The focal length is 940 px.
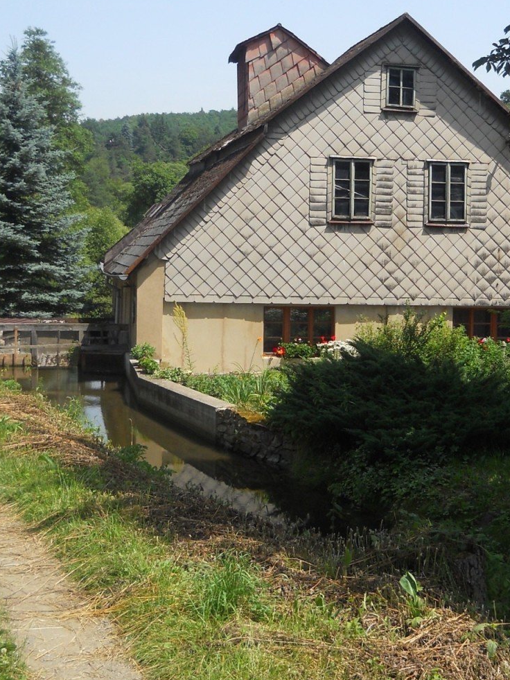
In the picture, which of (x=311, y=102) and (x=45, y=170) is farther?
(x=45, y=170)

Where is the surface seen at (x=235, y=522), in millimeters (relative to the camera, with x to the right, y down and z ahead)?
(-169, 1654, 8592)

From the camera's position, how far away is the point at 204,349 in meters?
22.9

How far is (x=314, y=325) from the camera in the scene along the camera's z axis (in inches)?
931

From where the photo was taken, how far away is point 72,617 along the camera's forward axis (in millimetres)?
6128

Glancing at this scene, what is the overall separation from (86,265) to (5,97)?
7.05 metres

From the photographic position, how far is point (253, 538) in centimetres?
790

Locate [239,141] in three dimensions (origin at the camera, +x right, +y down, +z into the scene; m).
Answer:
(-0.39, -5.00, 23.47)

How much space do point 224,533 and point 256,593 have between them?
5.81 feet

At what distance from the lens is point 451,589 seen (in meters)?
6.68

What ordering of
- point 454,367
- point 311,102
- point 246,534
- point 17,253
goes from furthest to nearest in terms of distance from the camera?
point 17,253 > point 311,102 > point 454,367 > point 246,534

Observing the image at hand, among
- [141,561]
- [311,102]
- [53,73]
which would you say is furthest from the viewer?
[53,73]

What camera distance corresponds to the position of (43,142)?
35747 mm

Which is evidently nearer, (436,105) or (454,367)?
(454,367)

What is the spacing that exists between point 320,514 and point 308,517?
0.27 metres

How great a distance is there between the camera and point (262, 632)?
18.4ft

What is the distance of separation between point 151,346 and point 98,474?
12.7 metres

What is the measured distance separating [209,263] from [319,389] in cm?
951

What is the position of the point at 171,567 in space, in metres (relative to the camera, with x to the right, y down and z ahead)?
(-0.59, 1.62, 6.79)

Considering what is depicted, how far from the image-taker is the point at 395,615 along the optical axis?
5.90 metres

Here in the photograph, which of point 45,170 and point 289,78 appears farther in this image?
point 45,170

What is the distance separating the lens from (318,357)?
19178 millimetres

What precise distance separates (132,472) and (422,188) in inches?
608
